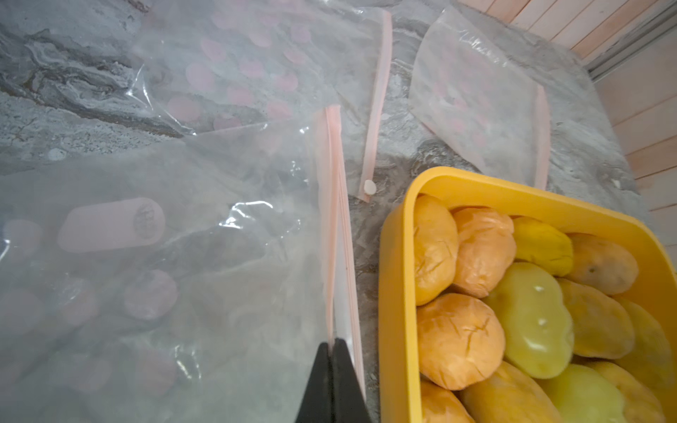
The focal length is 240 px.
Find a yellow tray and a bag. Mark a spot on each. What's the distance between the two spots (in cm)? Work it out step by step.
Yellow tray: pixel (459, 187), depth ≈ 20.4 cm
Bag: pixel (476, 99), depth ≈ 35.1 cm
Gap in the image plane ≈ 17.4 cm
Depth gap = 35.1 - 20.4 = 14.7 cm
Total distance = √(gap in the image plane² + depth gap²) = √(17.4² + 14.7²) = 22.8 cm
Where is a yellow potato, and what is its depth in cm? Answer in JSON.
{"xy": [435, 235], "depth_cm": 18.1}
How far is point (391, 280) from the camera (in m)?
0.18
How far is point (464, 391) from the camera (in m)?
0.19
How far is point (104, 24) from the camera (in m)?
0.21
